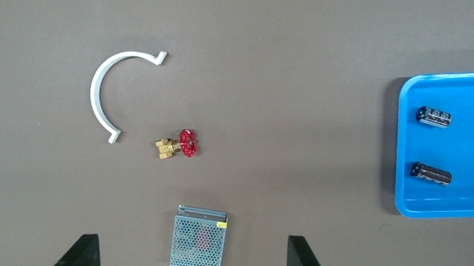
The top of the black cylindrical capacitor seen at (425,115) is 3.6 cm above the table.
